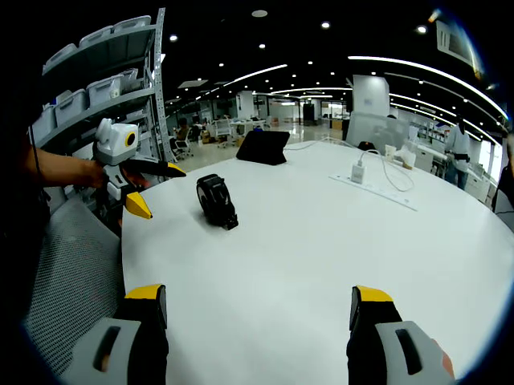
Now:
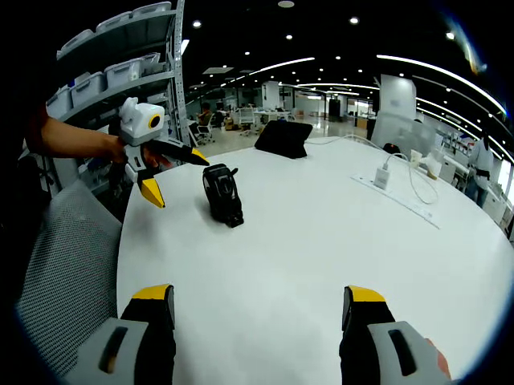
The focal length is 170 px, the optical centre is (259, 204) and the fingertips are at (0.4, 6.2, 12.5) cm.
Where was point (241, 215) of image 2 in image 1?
[236, 218]
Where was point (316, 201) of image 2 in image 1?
[300, 201]
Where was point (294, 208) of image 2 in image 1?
[281, 209]
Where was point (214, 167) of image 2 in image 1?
[207, 177]
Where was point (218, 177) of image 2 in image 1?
[213, 186]
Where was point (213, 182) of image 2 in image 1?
[208, 190]
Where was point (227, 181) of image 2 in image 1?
[221, 189]
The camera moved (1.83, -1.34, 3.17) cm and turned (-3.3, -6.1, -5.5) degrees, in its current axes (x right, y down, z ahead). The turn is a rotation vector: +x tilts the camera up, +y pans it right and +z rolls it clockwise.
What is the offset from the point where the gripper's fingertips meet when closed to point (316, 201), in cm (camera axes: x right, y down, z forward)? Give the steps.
Match in image 1: (300, 201)
Lens distortion: small
Corrected for the turn = (300, 201) rotated by (3.3, 6.1, 5.5) degrees = (320, 196)
Disparity in y = 196 − 201 = -5 px, too small to triangulate
Depth by eye ≈ 33.2 cm
Right of the camera ≈ 11.5 cm
Down from the camera ≈ -0.6 cm
From the fingertips = (right, down, depth) − fingertips = (11.5, -0.6, 33.2) − (0.4, 6.2, 12.5) = (11.1, -6.8, 20.7) cm
If I closed now, would that point be between the fingertips? no
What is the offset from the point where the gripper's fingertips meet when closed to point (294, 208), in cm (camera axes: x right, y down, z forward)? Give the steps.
Match in image 1: (281, 209)
Lens distortion: small
Corrected for the turn = (281, 209) rotated by (3.3, 6.1, 5.5) degrees = (300, 202)
Disparity in x = 300 − 294 = 6 px, too small to triangulate
Depth by eye ≈ 31.3 cm
Right of the camera = (x − centre x) × depth ÷ focal length = (294 − 259) × 31.3 ÷ 170 = 6.4 cm
Down from the camera = (y − centre y) × depth ÷ focal length = (208 − 204) × 31.3 ÷ 170 = 0.7 cm
From the fingertips = (right, down, depth) − fingertips = (6.4, 0.7, 31.3) − (0.4, 6.2, 12.5) = (6.0, -5.5, 18.8) cm
If I closed now, would that point be between the fingertips? no
